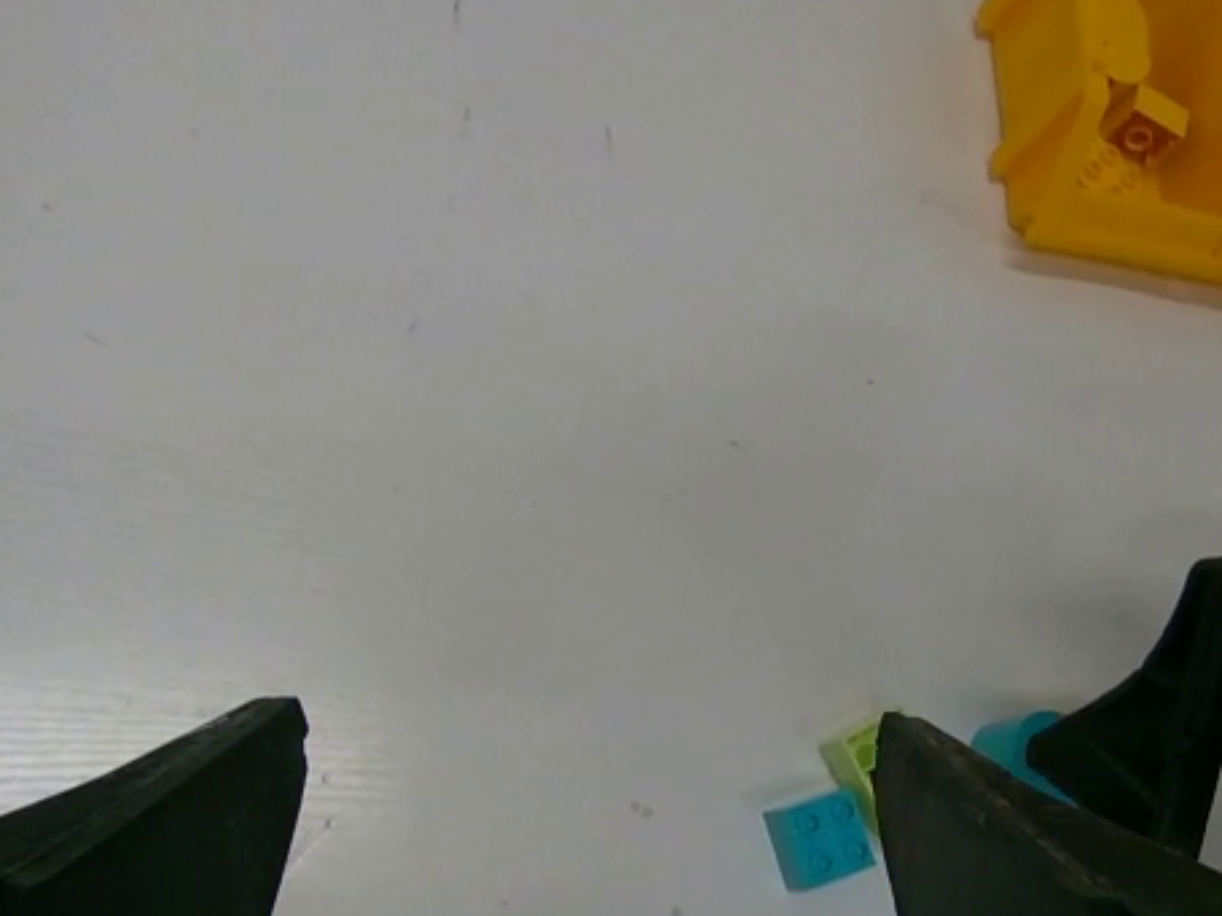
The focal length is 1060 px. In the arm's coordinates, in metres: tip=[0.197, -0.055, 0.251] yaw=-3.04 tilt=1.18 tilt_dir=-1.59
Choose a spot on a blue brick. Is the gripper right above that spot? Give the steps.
Blue brick: pixel (820, 834)
Where the gripper would land: (403, 842)
Offset right in the image ≈ 0.153 m
Offset up in the image ≈ 0.006 m
Image right, in the arm's axes = (cos(yaw), sin(yaw)) = (cos(-3.04), sin(-3.04)) = (-0.995, -0.101)
Image up, in the arm's axes = (-sin(yaw), cos(yaw)) = (0.101, -0.995)
Move = offset right × image right + offset up × image up = 0.153 × (-0.995, -0.101) + 0.006 × (0.101, -0.995) = (-0.152, -0.021) m
New position = tip + move = (0.197, -0.055) + (-0.152, -0.021) = (0.045, -0.076) m
Distance to move = √((-0.152)² + (-0.021)²) = 0.153 m
Lined up (within 0.02 m)? 0.153 ≥ 0.02, so no
